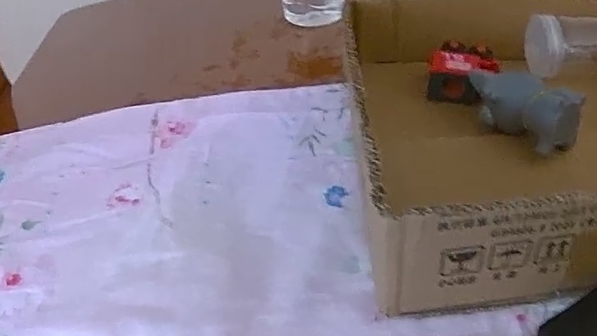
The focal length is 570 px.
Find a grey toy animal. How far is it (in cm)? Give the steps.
Pixel: (517, 104)
Edges: (477, 91), (577, 130)
Apparent span = sqrt((577 - 477)^2 + (130 - 91)^2) = 107 px
True span: about 7.0 cm
Distance = focal length * true span / apparent span = 570 * 7.0 / 107 = 37.3 cm
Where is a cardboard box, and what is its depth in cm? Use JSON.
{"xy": [517, 234], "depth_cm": 25.6}
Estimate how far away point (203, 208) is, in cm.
34.6
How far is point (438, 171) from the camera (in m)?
0.349
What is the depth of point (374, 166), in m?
0.258
